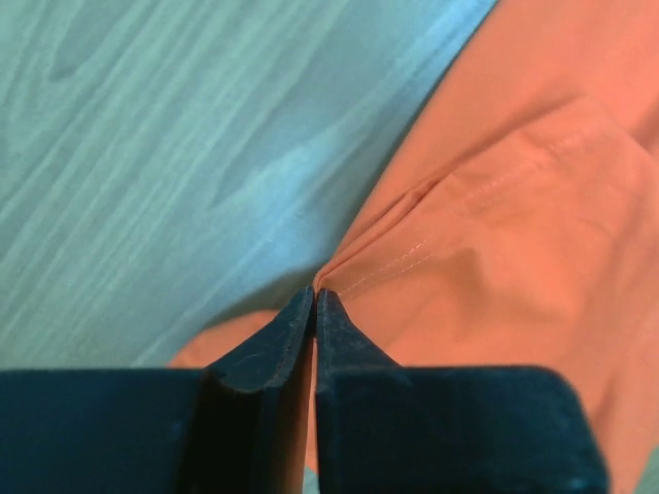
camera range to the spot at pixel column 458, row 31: 17.0 cm
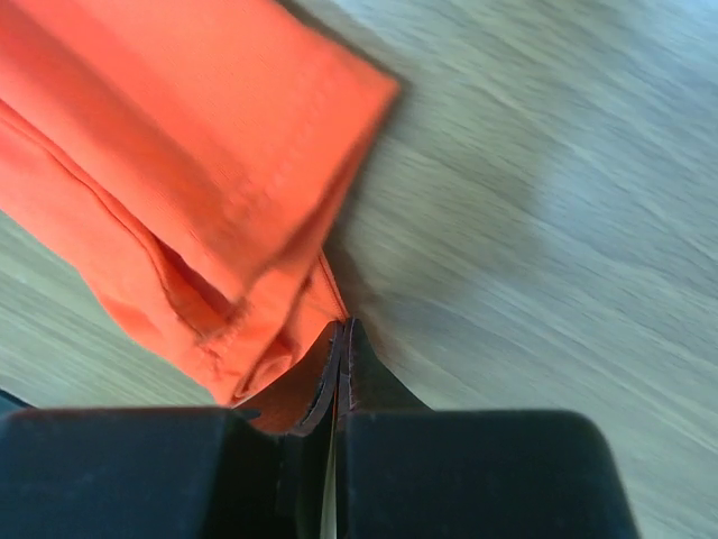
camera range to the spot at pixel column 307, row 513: 6.4 cm
